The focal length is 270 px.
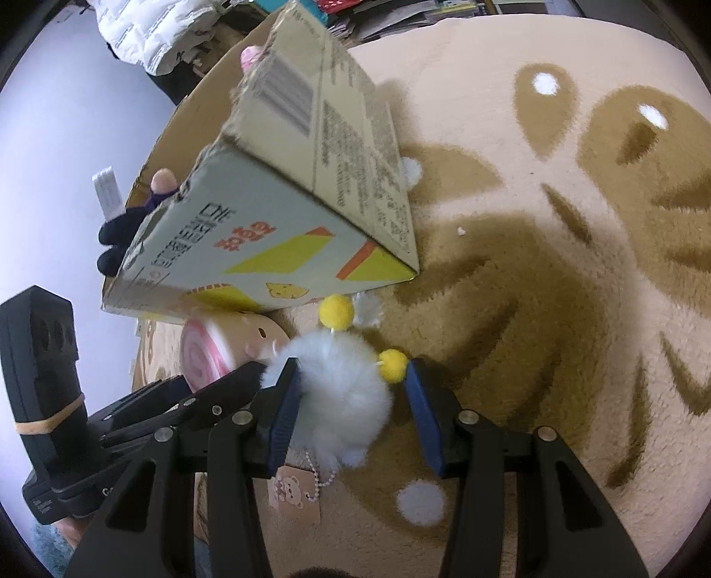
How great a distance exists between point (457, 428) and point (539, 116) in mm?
165

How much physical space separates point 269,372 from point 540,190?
159 mm

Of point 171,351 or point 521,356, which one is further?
point 171,351

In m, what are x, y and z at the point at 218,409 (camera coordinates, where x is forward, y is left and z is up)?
(0.113, 0.066, -0.055)

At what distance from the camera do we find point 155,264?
0.091 meters

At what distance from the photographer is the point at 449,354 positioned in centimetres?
11.5

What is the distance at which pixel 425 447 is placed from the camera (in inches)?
3.15

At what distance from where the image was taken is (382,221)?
0.104m

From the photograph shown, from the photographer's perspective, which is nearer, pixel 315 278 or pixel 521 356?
pixel 521 356

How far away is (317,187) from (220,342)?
0.335 ft

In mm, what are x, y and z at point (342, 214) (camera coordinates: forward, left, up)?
(79, 3, 24)

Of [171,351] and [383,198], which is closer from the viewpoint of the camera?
[383,198]

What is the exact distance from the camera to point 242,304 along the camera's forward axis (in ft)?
0.533

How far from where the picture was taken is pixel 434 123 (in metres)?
0.150

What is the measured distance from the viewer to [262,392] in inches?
3.61

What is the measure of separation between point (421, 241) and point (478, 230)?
0.031 m

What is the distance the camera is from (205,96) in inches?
5.58
